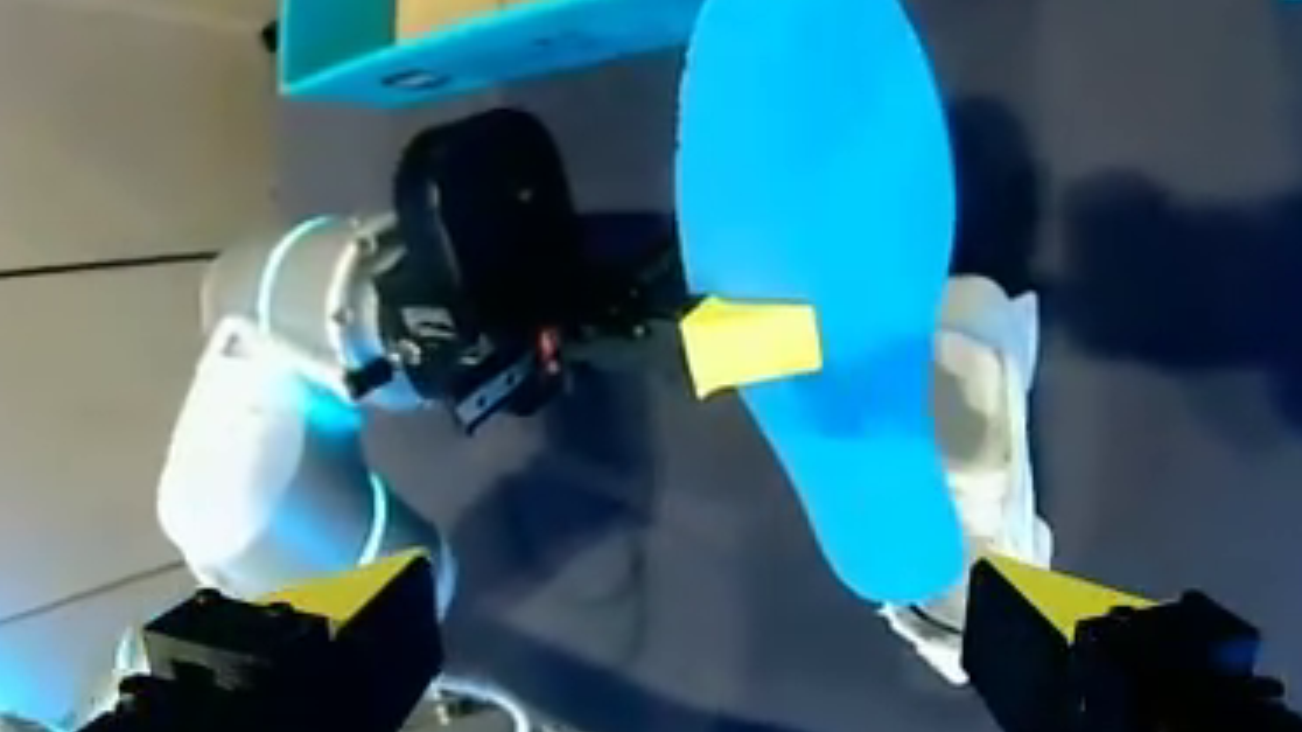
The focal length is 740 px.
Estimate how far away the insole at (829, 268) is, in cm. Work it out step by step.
True size ≈ 8.4 cm
Endpoints: (685, 272), (951, 265)
Size in pixels = √((951 − 685)² + (272 − 265)²) = 266 px
Depth = focal length × true size / size in pixels = 740 × 8.4 / 266 = 23.4 cm
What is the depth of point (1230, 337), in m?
0.400
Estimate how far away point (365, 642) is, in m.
0.081
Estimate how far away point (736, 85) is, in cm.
21.6
